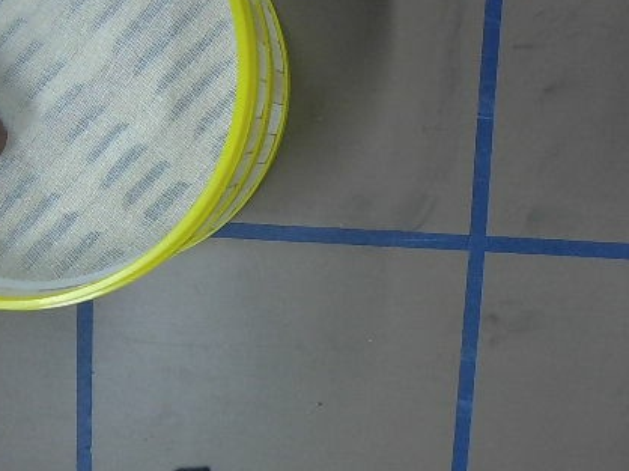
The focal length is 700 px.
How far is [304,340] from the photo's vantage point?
44.3 centimetres

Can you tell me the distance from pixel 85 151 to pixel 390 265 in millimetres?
188

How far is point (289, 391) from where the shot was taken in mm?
450

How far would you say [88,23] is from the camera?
13.31 inches

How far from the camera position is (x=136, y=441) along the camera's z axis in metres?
0.47

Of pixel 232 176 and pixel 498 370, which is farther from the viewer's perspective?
pixel 498 370

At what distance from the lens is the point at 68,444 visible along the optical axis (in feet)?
1.55

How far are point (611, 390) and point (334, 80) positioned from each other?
259 millimetres

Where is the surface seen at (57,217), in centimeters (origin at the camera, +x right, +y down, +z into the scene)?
(-12.6, -0.9, 35.5)

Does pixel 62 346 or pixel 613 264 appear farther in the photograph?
pixel 62 346

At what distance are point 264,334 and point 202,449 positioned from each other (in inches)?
3.44

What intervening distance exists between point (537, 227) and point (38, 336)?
0.32m

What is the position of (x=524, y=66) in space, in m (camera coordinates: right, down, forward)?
(0.125, -0.100, 0.402)

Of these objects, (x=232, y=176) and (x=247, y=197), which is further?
(x=247, y=197)

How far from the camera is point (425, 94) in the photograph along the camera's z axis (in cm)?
41.1

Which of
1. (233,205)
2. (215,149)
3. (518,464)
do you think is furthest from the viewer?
(518,464)

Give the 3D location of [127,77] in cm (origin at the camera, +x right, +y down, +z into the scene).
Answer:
(-8.9, -7.6, 34.0)

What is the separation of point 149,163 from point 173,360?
0.16 meters

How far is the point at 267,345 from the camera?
1.465ft

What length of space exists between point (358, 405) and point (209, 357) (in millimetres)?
100

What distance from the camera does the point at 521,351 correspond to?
43.0 cm

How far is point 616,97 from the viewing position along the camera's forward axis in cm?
39.9

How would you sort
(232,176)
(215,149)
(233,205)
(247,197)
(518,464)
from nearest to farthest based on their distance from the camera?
(232,176)
(215,149)
(233,205)
(247,197)
(518,464)
